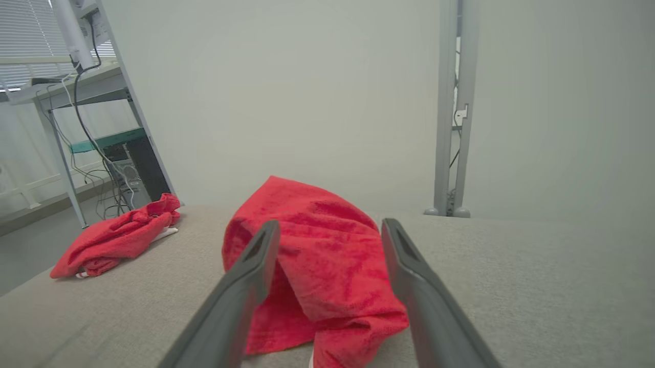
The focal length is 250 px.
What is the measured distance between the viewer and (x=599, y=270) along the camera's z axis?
0.815ft

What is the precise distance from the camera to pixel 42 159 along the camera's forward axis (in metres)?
1.643

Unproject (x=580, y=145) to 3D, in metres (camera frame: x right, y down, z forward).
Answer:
(0.527, -0.079, 0.502)

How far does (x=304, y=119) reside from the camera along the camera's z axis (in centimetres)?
69.6

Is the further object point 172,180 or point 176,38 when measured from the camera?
point 172,180

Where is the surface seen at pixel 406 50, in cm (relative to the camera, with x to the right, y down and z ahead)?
(17.7, -29.5, 55.4)

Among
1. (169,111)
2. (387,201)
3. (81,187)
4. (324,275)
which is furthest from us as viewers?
(81,187)

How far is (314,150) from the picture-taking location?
0.721 meters

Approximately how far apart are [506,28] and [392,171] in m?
0.378

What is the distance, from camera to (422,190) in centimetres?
66.4

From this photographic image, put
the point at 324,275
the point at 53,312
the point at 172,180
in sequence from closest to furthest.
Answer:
the point at 324,275, the point at 53,312, the point at 172,180

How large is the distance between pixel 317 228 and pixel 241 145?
2.210 ft

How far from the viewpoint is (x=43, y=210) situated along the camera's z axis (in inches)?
64.39

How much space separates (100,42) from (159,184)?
967 millimetres

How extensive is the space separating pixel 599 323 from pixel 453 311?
24.3 centimetres

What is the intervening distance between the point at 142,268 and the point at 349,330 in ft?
1.103

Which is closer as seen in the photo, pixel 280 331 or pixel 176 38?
pixel 280 331

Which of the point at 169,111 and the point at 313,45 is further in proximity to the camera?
the point at 169,111

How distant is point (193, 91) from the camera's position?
77.8 centimetres

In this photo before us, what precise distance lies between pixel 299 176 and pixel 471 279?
0.574 m

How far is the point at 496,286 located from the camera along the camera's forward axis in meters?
0.244

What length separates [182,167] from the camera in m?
0.924

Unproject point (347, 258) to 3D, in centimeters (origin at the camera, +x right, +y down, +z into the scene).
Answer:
(1.6, 5.7, 19.0)
